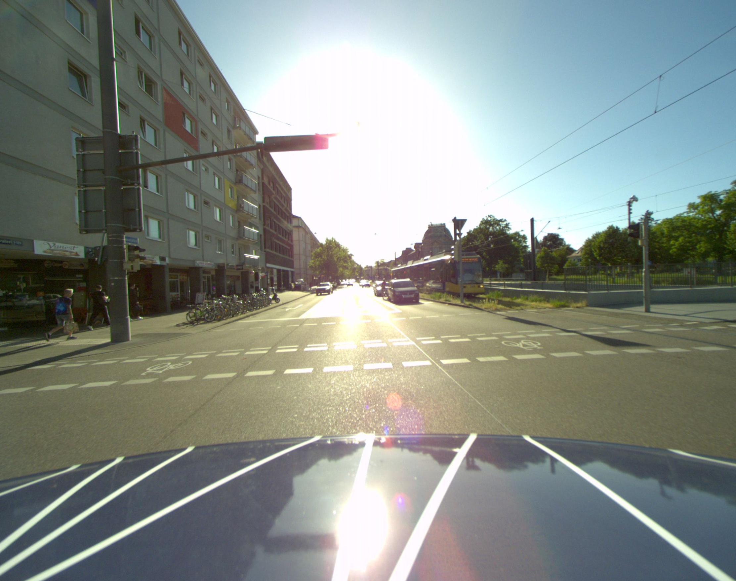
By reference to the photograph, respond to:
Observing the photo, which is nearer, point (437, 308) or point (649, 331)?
point (649, 331)

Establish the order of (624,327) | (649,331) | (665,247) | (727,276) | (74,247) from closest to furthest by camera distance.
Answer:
1. (649,331)
2. (624,327)
3. (74,247)
4. (727,276)
5. (665,247)

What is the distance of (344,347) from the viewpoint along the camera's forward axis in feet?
26.1

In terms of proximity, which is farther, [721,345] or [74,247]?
[74,247]

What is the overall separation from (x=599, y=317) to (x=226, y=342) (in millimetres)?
12958

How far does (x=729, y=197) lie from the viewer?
55.8 m

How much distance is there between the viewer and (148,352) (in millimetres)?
8880

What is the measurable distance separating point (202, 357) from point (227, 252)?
22.5 m

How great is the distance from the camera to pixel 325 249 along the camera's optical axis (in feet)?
237

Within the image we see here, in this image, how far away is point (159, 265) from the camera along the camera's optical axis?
1800cm

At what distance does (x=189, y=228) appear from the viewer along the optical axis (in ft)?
70.5

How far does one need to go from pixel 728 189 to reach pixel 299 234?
86.8 metres

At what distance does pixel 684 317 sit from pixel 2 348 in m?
21.5

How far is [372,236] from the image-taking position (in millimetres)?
42781

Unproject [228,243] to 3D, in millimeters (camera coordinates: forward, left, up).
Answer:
(28202, 13007, 4354)

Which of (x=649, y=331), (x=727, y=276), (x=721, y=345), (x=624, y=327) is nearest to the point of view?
(x=721, y=345)

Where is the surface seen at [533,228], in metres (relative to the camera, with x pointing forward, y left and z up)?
(29.31, -16.26, 6.13)

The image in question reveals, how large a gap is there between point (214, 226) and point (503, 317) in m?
23.6

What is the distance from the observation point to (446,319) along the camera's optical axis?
11920 millimetres

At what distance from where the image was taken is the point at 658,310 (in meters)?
11.0

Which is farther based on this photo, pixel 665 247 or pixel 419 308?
pixel 665 247

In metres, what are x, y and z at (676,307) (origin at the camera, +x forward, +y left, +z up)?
(11.29, -11.70, -0.65)

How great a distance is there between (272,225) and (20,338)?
34.3 meters
